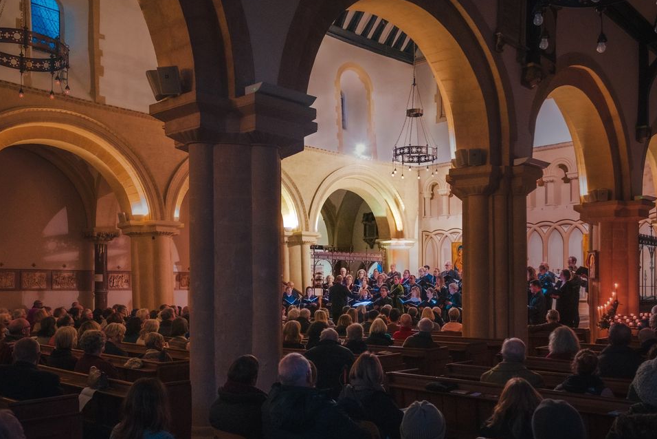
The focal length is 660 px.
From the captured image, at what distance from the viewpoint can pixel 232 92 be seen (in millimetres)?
5939

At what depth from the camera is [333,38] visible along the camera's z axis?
20.9 meters

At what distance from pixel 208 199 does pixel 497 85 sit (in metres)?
5.51

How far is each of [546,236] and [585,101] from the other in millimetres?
9342

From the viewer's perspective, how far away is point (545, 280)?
519 inches

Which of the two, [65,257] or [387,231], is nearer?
[65,257]

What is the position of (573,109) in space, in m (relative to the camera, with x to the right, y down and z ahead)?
(4.71, -2.12, 12.71)

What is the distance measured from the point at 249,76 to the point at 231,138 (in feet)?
2.00

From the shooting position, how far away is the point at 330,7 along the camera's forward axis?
694 centimetres

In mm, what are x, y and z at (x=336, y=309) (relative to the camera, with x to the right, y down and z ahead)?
(172, 1983, 14436)

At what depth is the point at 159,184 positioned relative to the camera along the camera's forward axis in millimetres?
15741

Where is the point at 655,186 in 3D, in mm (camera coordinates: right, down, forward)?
(8636, -860, 17453)

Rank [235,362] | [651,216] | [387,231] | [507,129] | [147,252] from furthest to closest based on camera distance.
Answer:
1. [387,231]
2. [651,216]
3. [147,252]
4. [507,129]
5. [235,362]

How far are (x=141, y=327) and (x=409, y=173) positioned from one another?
16178 mm

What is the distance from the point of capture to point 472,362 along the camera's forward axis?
26.7 feet

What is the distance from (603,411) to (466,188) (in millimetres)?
5498

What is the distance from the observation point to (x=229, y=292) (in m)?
5.78

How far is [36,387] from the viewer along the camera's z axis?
15.3 feet

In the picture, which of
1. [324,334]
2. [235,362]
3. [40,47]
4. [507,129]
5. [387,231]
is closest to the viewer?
[235,362]

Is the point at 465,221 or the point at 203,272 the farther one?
the point at 465,221

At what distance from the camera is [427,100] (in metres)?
23.9

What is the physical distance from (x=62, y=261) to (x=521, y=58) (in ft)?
43.6

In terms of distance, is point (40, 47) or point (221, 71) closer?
point (221, 71)
